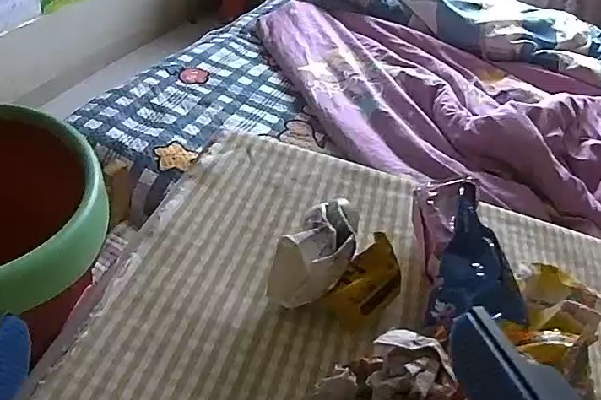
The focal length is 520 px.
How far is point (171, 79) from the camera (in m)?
1.276
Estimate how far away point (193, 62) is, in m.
1.362
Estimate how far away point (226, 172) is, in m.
0.448
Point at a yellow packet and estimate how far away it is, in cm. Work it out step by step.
Pixel: (369, 283)
Opposite edges: (339, 319), (394, 253)
Size in pixels = √((394 - 339)² + (319 - 253)²) = 86 px
Real size ≈ 5.5 cm
Depth = focal length · real size / size in pixels = 520 · 5.5 / 86 = 33.3 cm
